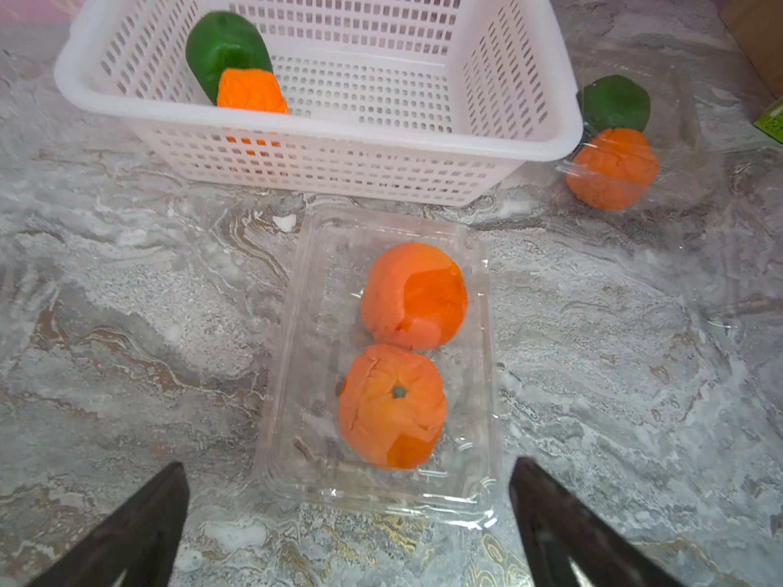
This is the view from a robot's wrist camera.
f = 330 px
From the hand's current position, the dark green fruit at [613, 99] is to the right.
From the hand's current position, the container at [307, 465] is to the left.
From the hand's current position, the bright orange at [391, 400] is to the right.
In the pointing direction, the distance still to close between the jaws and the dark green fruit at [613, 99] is 29.9cm.
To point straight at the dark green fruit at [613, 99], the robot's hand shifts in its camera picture up.
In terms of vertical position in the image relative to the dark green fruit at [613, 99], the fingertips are further down.
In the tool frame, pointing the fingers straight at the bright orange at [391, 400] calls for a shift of 2.3cm right and 4.7cm down.
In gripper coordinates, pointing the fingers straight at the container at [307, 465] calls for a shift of 3.0cm left and 11.6cm down.
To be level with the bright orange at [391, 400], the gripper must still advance 7.5cm.
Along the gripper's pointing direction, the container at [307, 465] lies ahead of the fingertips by 8.8cm.
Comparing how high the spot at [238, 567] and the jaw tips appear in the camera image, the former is lower.
